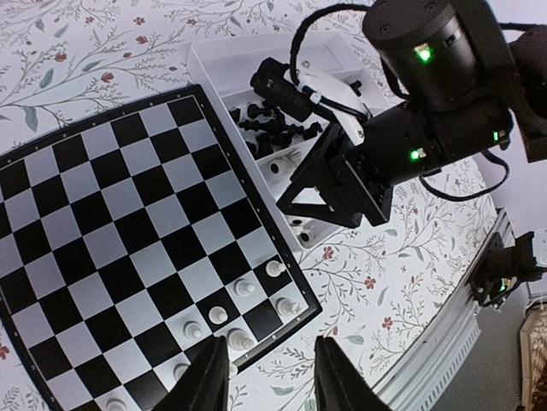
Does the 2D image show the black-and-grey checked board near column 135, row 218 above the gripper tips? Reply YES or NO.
YES.
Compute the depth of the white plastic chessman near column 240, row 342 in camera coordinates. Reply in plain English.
Estimated at 23.3cm.
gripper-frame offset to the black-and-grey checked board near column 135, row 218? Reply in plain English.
The gripper should go 12.1cm left, 2.9cm down and 14.5cm forward.
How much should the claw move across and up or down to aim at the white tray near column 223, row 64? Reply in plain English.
It needs 6.3cm left and 9.8cm up.
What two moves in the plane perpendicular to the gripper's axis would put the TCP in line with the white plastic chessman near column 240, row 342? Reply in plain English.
To center the white plastic chessman near column 240, row 342 on the tool axis, the gripper moves 2.8cm left and 12.3cm down.
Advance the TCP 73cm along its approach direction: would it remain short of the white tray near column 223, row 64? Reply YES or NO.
NO
